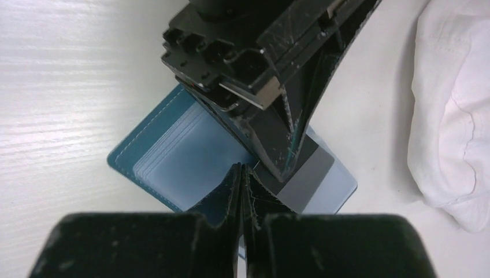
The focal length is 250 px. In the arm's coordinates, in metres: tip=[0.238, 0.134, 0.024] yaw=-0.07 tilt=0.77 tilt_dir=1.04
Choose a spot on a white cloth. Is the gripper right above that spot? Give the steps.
White cloth: pixel (449, 134)
Going straight down, the gripper lands at: (232, 161)
Offset right in the picture ≈ 0.175 m
Offset up in the picture ≈ 0.009 m
Picture right, in the arm's axes = (cos(yaw), sin(yaw)) = (cos(-0.07), sin(-0.07)) = (0.998, -0.070)
Picture up, in the arm's axes = (-sin(yaw), cos(yaw)) = (0.070, 0.998)
Move = offset right · picture right + offset up · picture up = 0.175 · (0.998, -0.070) + 0.009 · (0.070, 0.998) = (0.175, -0.003) m
New position = tip + move = (0.238, 0.134) + (0.175, -0.003) = (0.413, 0.131) m
Distance to move = √(0.175² + (-0.003)²) = 0.175 m
Lined up (within 0.02 m)? 0.175 ≥ 0.02, so no
